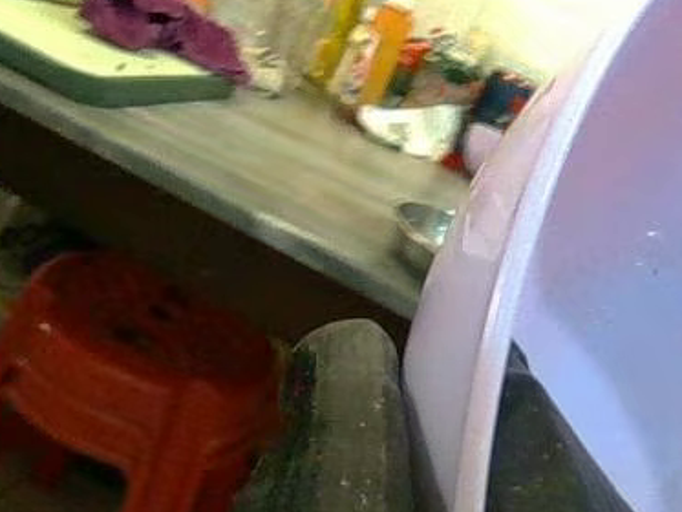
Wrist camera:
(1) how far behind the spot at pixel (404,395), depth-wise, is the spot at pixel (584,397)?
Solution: 0.050 meters
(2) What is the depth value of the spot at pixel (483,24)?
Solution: 1.103 meters
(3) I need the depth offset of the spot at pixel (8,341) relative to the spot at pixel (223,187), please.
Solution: 0.278 meters
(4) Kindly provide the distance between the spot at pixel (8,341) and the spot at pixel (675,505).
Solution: 0.807 meters
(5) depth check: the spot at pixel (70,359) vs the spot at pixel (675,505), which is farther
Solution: the spot at pixel (70,359)
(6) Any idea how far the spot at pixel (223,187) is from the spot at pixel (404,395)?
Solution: 0.471 meters
